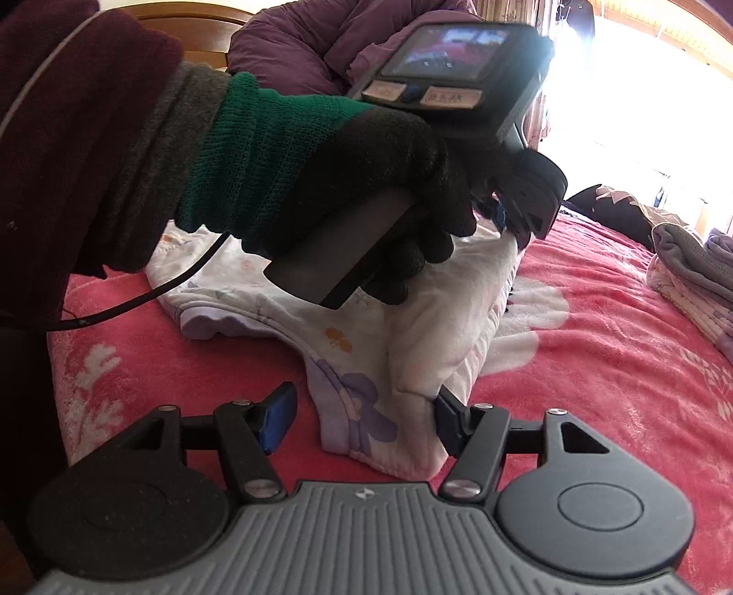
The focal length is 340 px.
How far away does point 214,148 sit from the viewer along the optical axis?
104 mm

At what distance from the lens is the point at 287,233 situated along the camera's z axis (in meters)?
0.136

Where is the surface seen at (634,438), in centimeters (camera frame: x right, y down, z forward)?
(17.6, 8.3, 15.6)

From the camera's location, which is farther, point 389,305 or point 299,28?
point 299,28

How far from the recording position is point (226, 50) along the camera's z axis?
102.1 cm

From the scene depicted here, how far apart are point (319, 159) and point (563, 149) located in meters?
3.530

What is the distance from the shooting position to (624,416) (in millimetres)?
172

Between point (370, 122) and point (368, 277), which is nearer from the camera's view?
point (370, 122)

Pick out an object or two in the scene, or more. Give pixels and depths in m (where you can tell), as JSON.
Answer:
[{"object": "bed", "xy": [611, 305], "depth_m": 0.297}, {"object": "black cable", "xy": [139, 299]}]

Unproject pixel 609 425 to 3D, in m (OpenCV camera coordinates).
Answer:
(0.157, 0.074, 0.166)

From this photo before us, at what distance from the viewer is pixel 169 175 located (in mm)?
96

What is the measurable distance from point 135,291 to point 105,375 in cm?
8.8

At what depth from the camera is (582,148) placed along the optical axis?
8.263 ft

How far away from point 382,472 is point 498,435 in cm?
7.8

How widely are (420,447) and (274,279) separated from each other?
96 millimetres

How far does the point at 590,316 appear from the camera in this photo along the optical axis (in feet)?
0.893

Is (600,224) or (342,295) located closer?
(342,295)

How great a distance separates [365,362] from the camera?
0.182m
